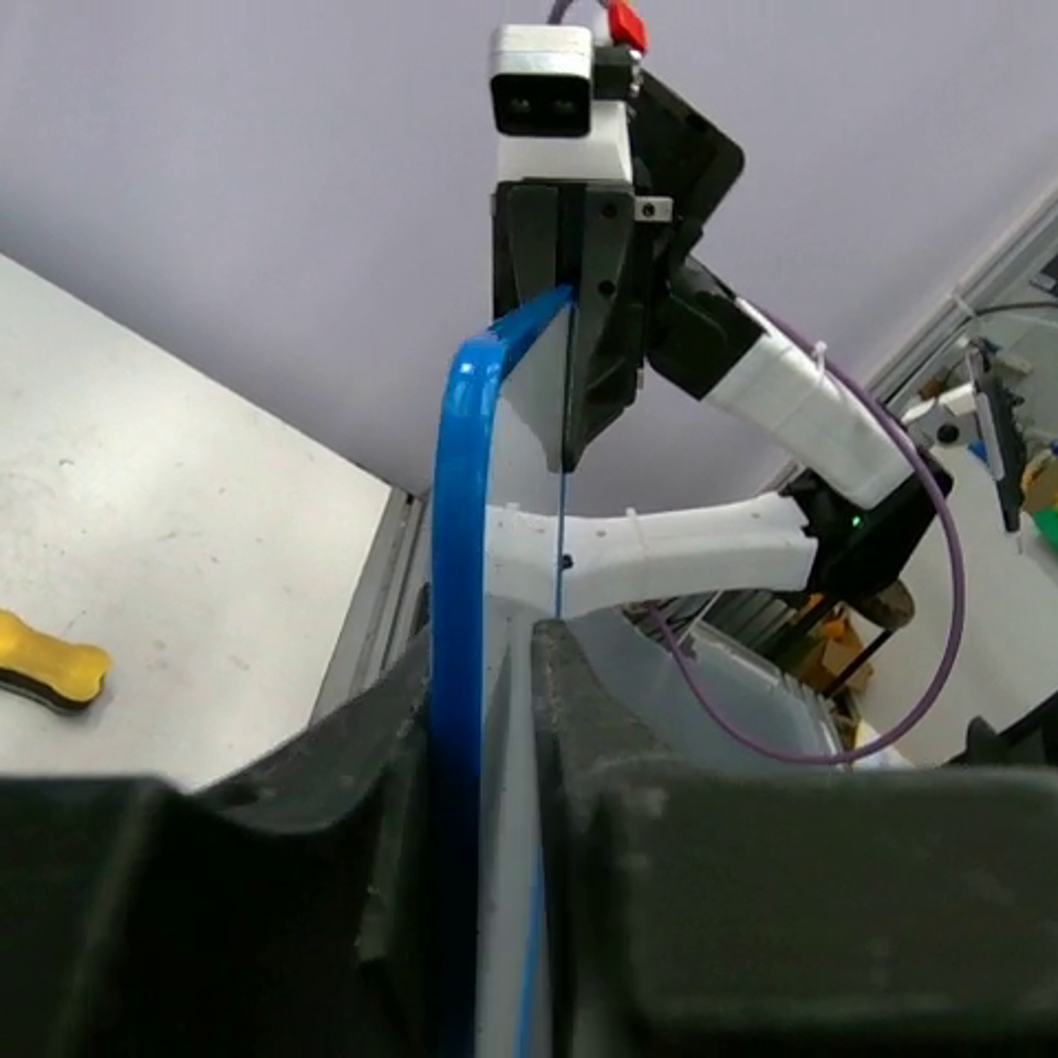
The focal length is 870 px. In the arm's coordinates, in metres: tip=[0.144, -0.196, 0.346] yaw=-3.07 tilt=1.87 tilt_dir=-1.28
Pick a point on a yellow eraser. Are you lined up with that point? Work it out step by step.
Yellow eraser: at (1, 651)
Spot straight below the gripper: below the image
Error right in the image ≈ -0.123 m
Error up in the image ≈ 0.239 m
Image right, in the arm's axes = (cos(yaw), sin(yaw)) = (cos(-3.07), sin(-3.07)) = (-0.997, -0.072)
Image up, in the arm's axes = (-sin(yaw), cos(yaw)) = (0.072, -0.997)
Move = error right × image right + error up × image up = -0.123 × (-0.997, -0.072) + 0.239 × (0.072, -0.997) = (0.140, -0.229) m
New position = tip + move = (0.144, -0.196) + (0.140, -0.229) = (0.284, -0.425) m
Length of the move = √(0.140² + (-0.229)²) = 0.268 m
Lined up (within 0.02 m)? 0.268 ≥ 0.02, so no
